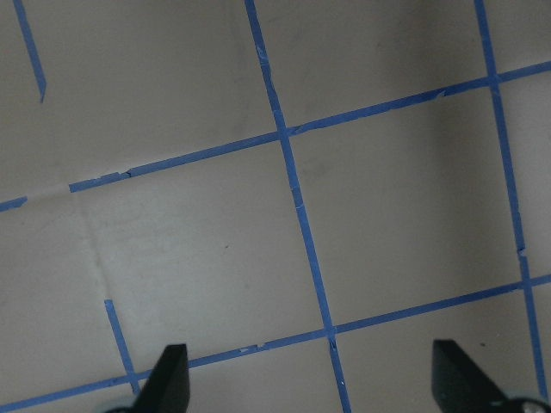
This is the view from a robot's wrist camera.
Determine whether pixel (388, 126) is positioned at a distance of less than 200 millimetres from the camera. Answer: No.
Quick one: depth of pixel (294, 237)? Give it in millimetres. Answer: 462
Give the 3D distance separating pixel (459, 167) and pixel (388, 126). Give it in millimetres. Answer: 93
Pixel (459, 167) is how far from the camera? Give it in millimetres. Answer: 451
